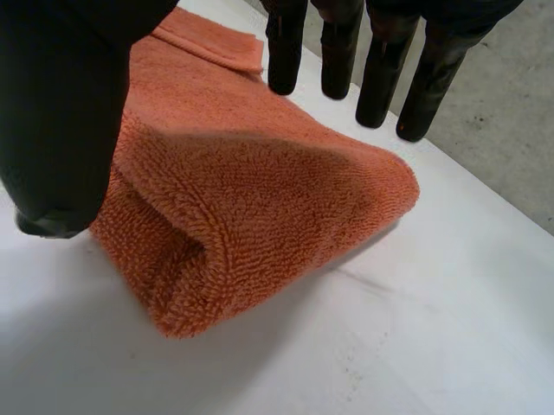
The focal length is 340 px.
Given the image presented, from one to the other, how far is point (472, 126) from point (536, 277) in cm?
32.2

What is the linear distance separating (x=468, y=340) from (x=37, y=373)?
0.217 meters

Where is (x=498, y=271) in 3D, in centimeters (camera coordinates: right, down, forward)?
(20.3, 6.1, 30.6)

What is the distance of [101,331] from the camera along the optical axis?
10.9cm

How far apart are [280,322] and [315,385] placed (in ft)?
0.091

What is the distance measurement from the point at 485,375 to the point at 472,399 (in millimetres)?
26

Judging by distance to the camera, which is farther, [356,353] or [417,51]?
[417,51]

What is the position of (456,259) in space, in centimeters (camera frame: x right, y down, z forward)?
(15.1, 4.6, 28.0)

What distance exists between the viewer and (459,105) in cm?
58.3

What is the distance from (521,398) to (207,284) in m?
0.197

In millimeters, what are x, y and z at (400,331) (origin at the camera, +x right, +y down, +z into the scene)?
(67, 67, 180)

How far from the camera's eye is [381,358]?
159 mm

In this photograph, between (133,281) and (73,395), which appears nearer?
(73,395)

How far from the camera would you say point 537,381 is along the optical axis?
0.207 m

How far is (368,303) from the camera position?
0.185 m

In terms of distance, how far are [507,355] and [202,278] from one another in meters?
0.212

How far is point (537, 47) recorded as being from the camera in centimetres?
50.8

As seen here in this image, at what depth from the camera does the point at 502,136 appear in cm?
55.9

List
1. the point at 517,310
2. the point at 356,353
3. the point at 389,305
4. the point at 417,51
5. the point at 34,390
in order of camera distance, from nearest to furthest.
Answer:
the point at 34,390 → the point at 356,353 → the point at 389,305 → the point at 517,310 → the point at 417,51

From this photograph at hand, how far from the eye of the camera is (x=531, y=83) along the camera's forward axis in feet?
1.713

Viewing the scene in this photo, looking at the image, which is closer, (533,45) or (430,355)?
(430,355)

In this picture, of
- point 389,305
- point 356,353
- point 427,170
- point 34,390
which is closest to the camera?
point 34,390

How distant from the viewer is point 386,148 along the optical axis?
0.421m
